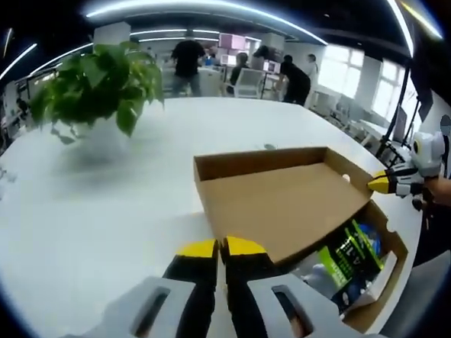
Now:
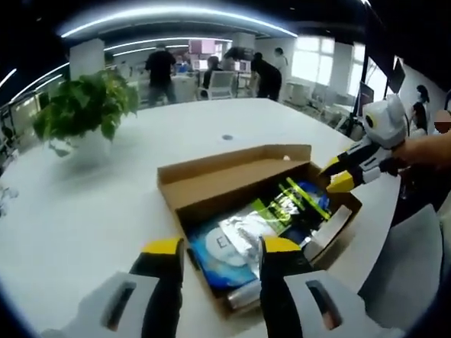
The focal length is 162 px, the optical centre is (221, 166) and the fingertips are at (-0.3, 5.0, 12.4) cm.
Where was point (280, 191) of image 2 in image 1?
[345, 235]
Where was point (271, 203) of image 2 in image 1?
[336, 250]
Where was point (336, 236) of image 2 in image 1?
[385, 289]
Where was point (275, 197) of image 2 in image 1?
[342, 245]
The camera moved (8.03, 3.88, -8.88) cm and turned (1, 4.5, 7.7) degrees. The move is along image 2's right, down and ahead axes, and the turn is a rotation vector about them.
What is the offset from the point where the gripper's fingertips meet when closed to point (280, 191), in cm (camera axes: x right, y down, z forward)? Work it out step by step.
Same point in image 1: (345, 235)
Lens distortion: too large to triangulate
Depth by eye ≈ 27.6 cm
Right of the camera ≈ 10.6 cm
Down from the camera ≈ 4.4 cm
Offset = (right, down, depth) − fingertips = (10.6, 4.4, 27.6) − (-0.3, 5.0, 12.4) = (10.9, -0.6, 15.2) cm
Between the fingers? no
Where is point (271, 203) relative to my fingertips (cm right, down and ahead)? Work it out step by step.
Same point in image 1: (336, 250)
Lens distortion: too large to triangulate
Depth by eye ≈ 26.2 cm
Right of the camera ≈ 8.4 cm
Down from the camera ≈ 6.2 cm
Offset = (right, down, depth) − fingertips = (8.4, 6.2, 26.2) − (-0.3, 5.0, 12.4) = (8.7, 1.2, 13.8) cm
Between the fingers? no
